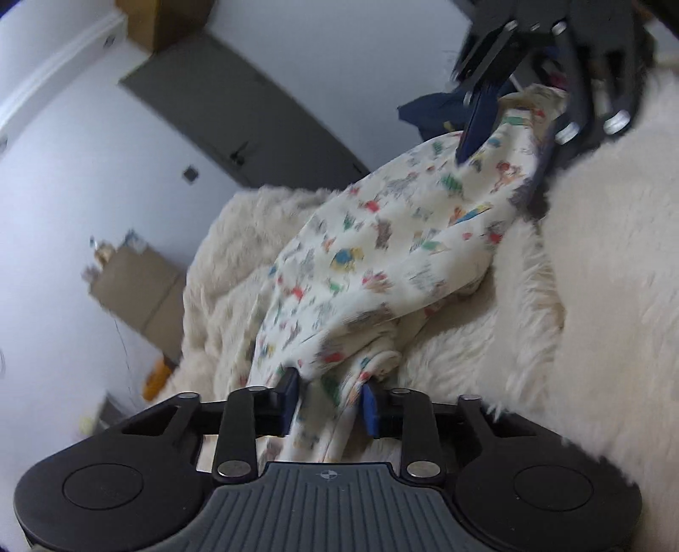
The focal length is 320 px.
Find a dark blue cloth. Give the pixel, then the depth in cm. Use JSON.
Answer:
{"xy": [433, 113], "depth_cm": 110.9}

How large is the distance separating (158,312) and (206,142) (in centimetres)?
116.9

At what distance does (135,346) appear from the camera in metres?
1.671

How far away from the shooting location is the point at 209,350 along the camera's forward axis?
67.3 centimetres

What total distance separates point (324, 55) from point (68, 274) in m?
2.082

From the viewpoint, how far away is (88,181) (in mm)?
1469

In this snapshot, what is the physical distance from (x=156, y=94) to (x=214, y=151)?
2.133 ft

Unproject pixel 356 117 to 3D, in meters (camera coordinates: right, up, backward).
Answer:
(0.182, 1.268, -1.944)

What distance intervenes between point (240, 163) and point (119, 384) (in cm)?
161.3

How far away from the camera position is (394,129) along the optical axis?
6.131 feet

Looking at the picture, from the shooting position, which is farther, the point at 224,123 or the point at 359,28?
the point at 224,123

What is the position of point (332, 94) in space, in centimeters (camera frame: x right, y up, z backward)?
(1.5, 141.4, -185.0)

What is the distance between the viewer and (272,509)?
5.1 cm

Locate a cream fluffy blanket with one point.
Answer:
[615,276]

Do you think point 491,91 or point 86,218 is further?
point 86,218

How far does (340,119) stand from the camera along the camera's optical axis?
6.636ft

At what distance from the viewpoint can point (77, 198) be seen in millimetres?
1445

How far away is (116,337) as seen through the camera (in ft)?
5.287
